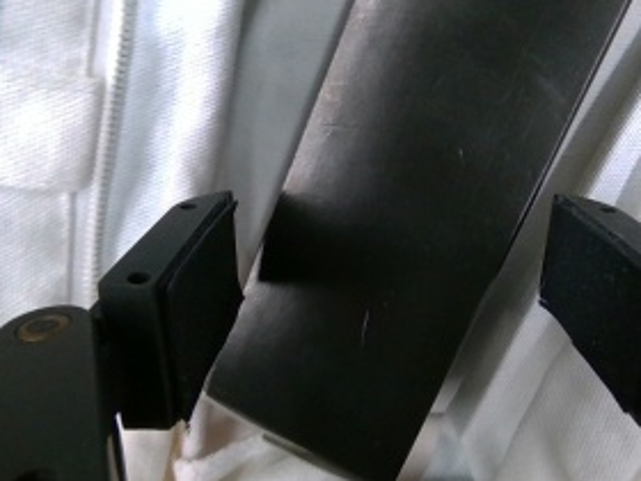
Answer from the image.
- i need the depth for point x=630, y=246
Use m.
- approx. 0.074 m
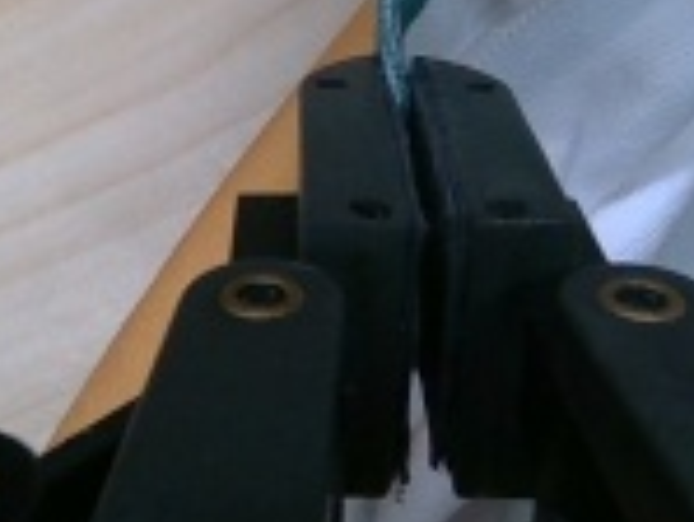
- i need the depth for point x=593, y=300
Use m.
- approx. 0.078 m
